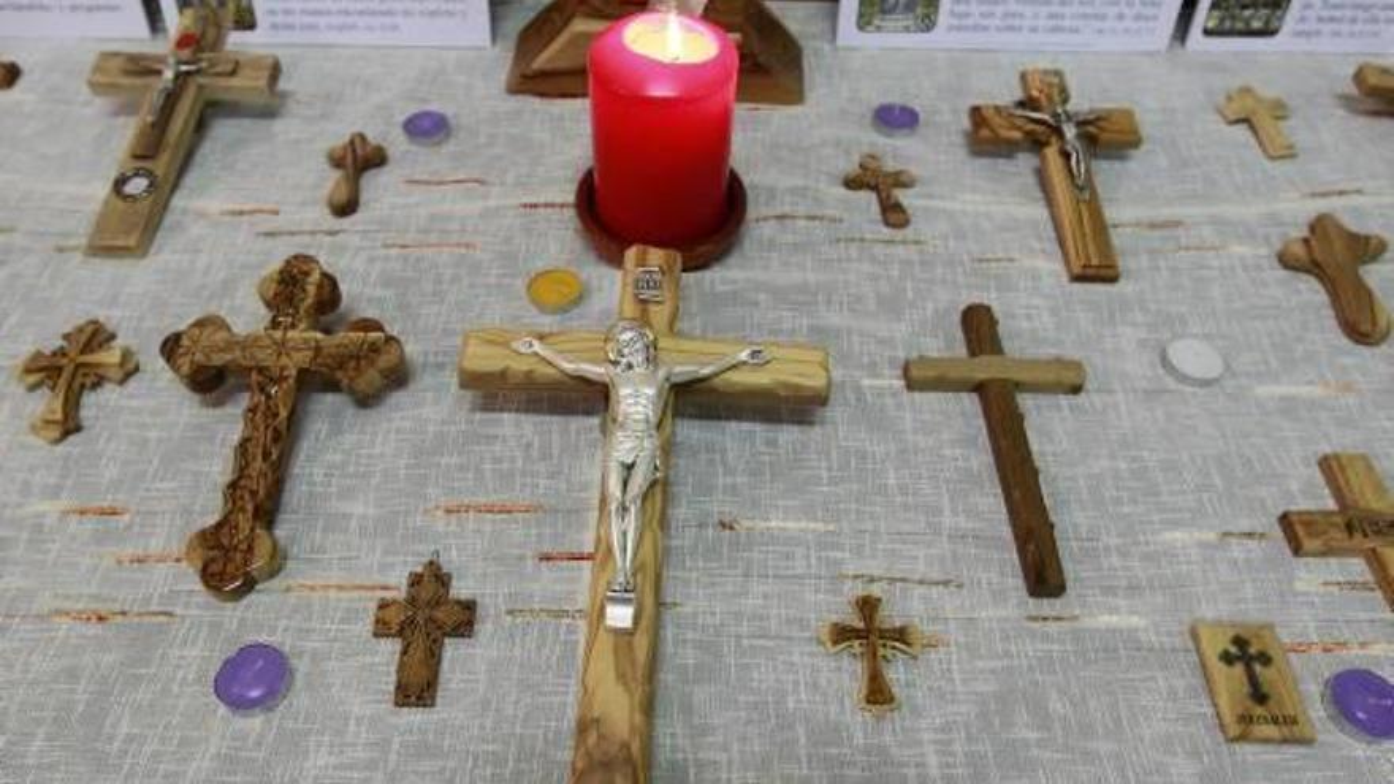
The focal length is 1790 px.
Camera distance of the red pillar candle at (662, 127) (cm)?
around 109.8 cm
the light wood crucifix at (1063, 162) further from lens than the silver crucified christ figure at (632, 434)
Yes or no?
yes
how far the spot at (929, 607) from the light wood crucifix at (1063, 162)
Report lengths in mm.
around 373 mm
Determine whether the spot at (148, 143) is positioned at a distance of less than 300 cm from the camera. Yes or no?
yes
